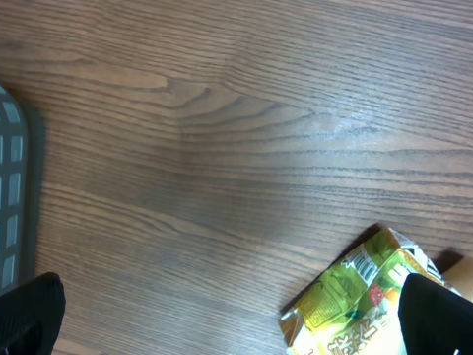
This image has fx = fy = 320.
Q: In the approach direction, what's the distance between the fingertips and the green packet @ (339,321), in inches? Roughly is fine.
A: 4in more.
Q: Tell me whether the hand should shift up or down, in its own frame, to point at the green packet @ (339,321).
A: Shift down.
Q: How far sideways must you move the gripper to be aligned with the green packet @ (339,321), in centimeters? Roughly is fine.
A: From here, 9cm to the right.
